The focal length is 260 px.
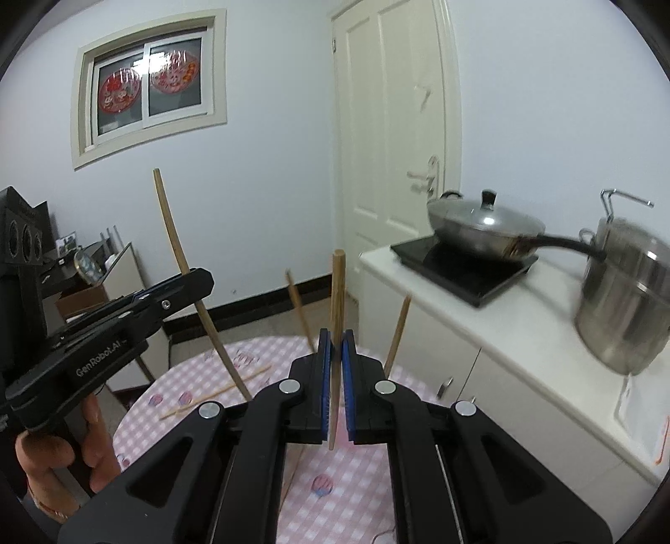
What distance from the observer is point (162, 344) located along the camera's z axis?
52.47 inches

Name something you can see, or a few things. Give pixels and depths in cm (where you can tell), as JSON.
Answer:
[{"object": "stove plate", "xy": [465, 268], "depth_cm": 52.7}, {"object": "pot", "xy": [624, 301]}, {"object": "counter", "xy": [515, 331], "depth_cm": 38.6}]

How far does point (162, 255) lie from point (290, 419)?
1.68 meters

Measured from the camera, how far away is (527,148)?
0.56 m

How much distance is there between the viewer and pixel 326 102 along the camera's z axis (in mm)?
1435

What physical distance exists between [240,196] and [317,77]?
3.072 feet

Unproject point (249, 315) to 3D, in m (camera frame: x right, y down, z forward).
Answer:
(-0.599, 0.298, 1.758)

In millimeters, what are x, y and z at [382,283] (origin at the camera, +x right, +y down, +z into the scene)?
(119, 25, 623)

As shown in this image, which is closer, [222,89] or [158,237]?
[222,89]

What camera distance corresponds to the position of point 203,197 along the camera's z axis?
136.5cm

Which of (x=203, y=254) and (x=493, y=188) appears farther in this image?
(x=203, y=254)

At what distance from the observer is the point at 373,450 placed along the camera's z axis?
0.29 meters

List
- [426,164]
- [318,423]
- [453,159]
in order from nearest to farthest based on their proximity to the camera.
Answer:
[318,423] < [453,159] < [426,164]

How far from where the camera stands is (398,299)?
581 millimetres

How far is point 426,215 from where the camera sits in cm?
106.7

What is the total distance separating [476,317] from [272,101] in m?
1.56

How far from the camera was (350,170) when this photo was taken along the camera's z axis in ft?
4.94

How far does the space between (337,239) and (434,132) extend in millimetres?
1133
